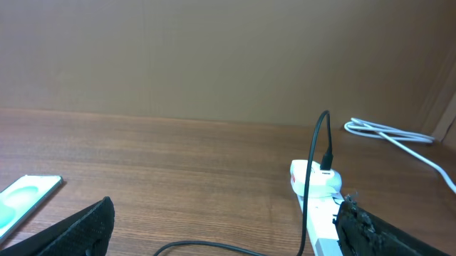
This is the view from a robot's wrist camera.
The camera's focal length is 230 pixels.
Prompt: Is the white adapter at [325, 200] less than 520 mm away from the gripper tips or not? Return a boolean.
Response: true

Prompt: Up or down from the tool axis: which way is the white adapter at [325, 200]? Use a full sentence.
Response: To aim directly at the white adapter at [325, 200], the end effector must shift, in its own frame, down.

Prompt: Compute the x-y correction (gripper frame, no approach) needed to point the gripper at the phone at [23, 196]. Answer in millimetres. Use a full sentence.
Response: The in-plane displacement from the gripper axis to the phone at [23, 196] amounts to 299 mm left and 161 mm down.

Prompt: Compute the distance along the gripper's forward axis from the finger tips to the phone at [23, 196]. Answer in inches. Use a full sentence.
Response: In the gripper's forward direction, the gap from the tips to the phone at [23, 196] measures 7.5 in.

